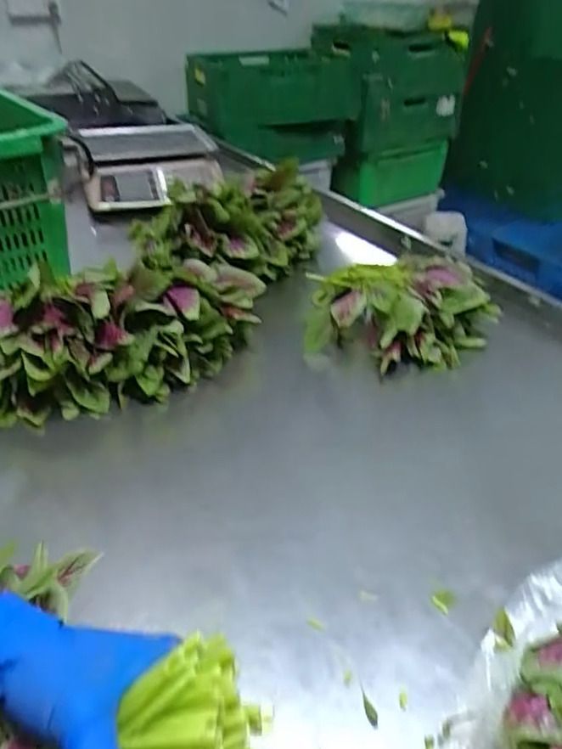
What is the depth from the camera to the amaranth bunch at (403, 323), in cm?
95.1
